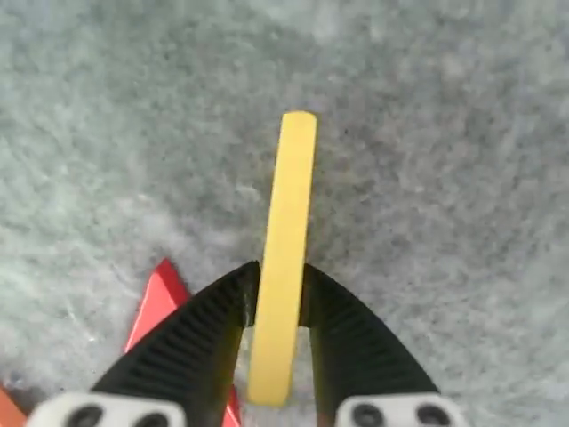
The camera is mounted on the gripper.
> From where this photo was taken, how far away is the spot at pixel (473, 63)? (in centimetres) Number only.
9.7
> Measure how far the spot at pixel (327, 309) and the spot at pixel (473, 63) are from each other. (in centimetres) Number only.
7.0
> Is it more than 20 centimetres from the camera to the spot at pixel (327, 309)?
No
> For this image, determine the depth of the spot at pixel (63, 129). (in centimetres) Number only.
11.4
